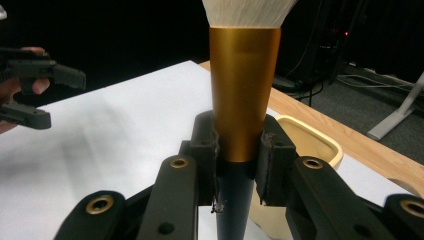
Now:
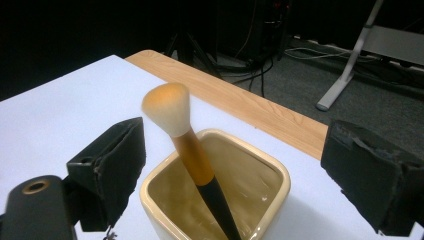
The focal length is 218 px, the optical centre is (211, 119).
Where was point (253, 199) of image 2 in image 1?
hidden
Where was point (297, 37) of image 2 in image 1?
[352, 64]
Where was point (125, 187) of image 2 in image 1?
on the gripper
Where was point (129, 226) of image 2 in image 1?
hidden
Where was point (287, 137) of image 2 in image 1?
hidden
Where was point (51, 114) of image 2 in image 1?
[146, 99]
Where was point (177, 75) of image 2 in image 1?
hidden
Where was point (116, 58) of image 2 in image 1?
[192, 63]
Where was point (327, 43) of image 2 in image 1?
[386, 73]
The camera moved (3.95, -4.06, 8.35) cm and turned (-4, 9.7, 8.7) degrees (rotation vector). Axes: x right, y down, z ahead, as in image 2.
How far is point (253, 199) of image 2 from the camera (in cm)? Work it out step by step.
Same point in image 1: hidden, so can't triangulate
Estimated depth ≈ 20.4 cm
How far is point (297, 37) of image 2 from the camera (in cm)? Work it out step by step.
Same point in image 1: (352, 64)
Lens distortion: small
Without the rotation = (352, 64) rotated by (4, -9.7, -8.7) degrees = (297, 36)
Disparity in y = 36 - 37 = -1 px, too small to triangulate
Estimated depth ≈ 202.5 cm
